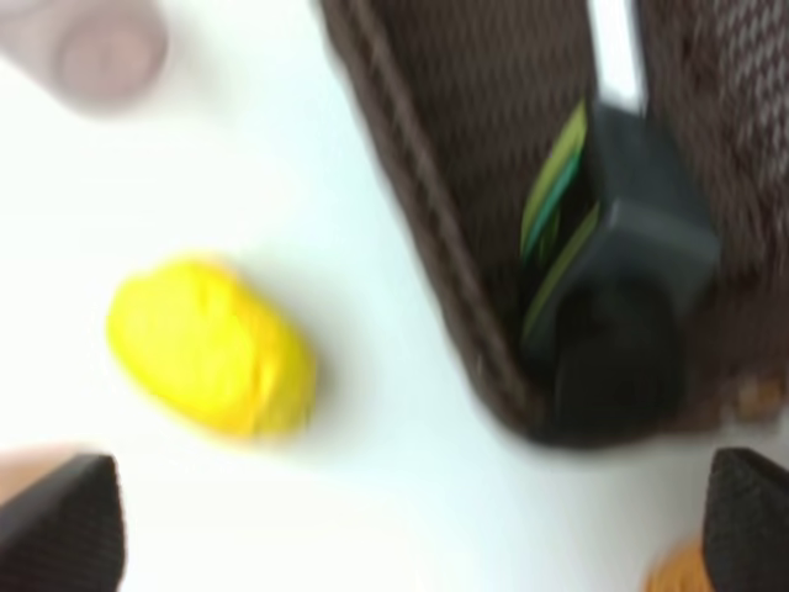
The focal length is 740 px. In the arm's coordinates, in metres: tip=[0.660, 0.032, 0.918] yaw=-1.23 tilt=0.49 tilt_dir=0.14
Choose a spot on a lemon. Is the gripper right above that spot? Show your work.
Lemon: at (204, 344)
Spot straight below the gripper: (358, 414)
Error right in the picture: about -0.054 m
Error up in the picture: about 0.028 m
Picture right, in the arm's axes = (cos(yaw), sin(yaw)) = (cos(-1.23), sin(-1.23)) = (0.334, -0.942)
Picture up, in the arm's axes = (-sin(yaw), cos(yaw)) = (0.942, 0.334)
Move = error right * picture right + error up * picture up = -0.054 * (0.334, -0.942) + 0.028 * (0.942, 0.334) = (0.008, 0.060) m
Target = tip + move = (0.660, 0.032) + (0.008, 0.060) = (0.668, 0.092) m
Distance to move = sqrt(0.008^2 + 0.060^2) = 0.061 m
Lined up (within 0.02 m)? 0.061 >= 0.02, so no
